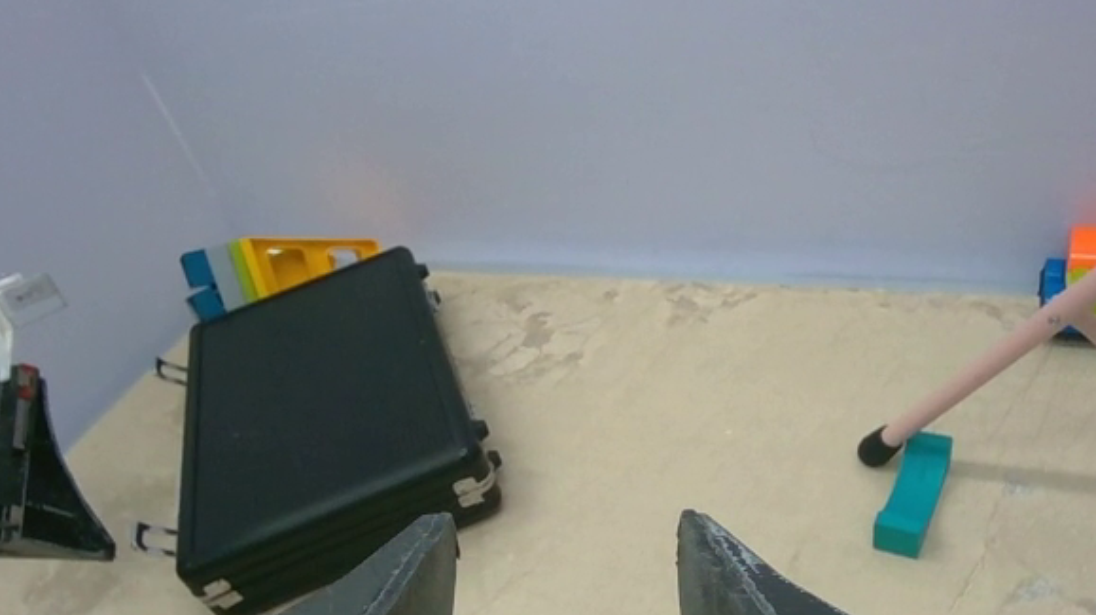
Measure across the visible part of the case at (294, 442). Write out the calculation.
Real size ≈ 20.8 cm
Edges: (180, 488), (458, 378)
Size in the image = sqrt((458 - 180)^2 + (488 - 378)^2) = 299 px
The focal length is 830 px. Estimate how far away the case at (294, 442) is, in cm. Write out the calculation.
Depth = focal length * real size / size in the image = 830 * 20.8 / 299 = 57.7 cm
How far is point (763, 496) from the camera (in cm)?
51.5
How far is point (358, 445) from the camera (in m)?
0.55
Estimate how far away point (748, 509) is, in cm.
51.1
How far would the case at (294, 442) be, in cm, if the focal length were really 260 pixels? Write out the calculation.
Depth = focal length * real size / size in the image = 260 * 20.8 / 299 = 18.1 cm
